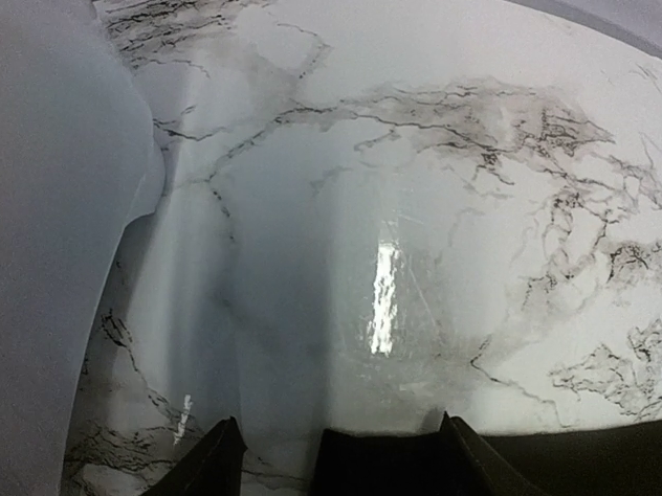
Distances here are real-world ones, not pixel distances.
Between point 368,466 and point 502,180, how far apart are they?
102 mm

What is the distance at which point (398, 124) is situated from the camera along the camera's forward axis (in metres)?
0.11

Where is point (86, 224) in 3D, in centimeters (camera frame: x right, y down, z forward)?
(-5.6, -0.6, 6.8)

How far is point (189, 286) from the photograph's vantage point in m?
0.10

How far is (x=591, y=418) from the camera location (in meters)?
0.10

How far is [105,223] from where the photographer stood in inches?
2.90

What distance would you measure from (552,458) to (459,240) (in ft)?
0.29

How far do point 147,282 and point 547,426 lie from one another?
0.14 meters

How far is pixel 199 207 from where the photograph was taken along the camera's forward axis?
10.6cm

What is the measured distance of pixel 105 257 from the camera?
7.7 centimetres

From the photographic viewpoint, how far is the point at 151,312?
0.10 m

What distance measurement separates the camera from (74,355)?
2.86 inches

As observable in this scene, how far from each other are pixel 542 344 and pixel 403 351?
0.159ft

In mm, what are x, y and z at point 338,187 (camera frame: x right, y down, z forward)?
(2, -18, 107)

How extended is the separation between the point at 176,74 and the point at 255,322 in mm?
94

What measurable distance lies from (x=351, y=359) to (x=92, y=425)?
9.6 cm

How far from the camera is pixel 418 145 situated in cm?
10.9

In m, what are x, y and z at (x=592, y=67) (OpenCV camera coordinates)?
(0.119, -0.083, 0.116)
